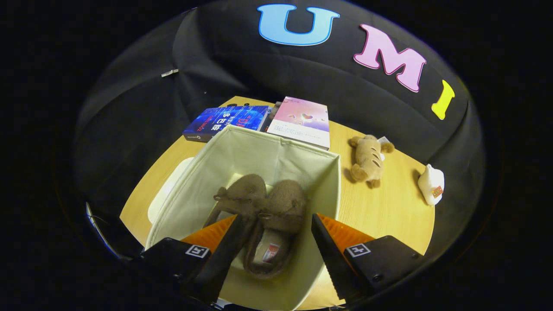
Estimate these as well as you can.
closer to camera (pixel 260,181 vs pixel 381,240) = Pixel 381,240.
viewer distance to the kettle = No kettle in this image.
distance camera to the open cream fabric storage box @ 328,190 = 19.4 centimeters.
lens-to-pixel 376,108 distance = 49.1 centimeters.
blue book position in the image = 224,122
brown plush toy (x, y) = 367,160
